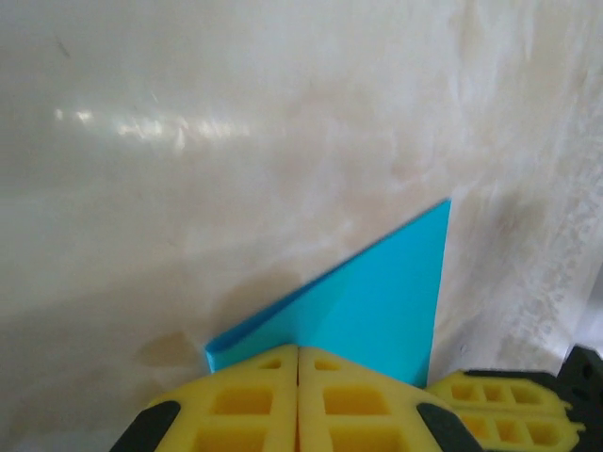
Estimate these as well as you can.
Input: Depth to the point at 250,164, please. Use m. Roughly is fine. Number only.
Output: 0.07
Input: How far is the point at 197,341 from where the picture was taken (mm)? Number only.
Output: 75
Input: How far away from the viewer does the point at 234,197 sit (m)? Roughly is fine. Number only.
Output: 0.07
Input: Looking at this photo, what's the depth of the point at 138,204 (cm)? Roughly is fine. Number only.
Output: 6
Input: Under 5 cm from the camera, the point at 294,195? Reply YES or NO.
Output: NO
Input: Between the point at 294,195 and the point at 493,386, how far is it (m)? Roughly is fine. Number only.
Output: 0.14
